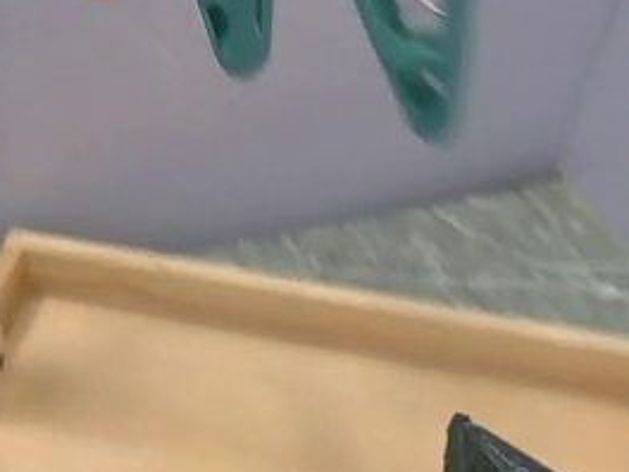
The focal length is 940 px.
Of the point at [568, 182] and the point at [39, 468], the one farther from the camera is the point at [568, 182].
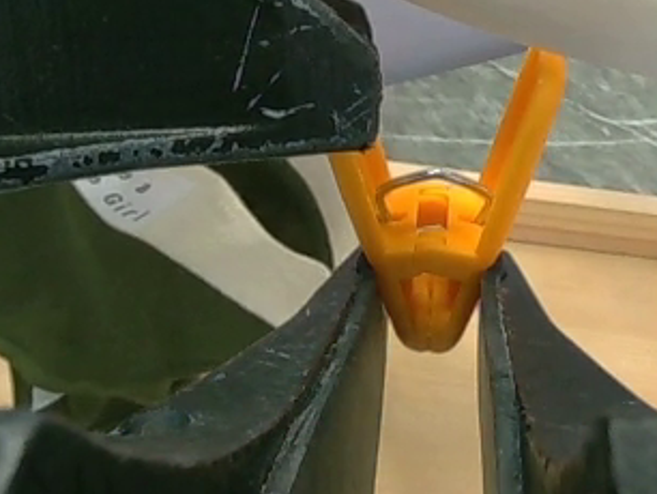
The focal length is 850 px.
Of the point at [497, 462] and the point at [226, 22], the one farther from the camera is the point at [226, 22].
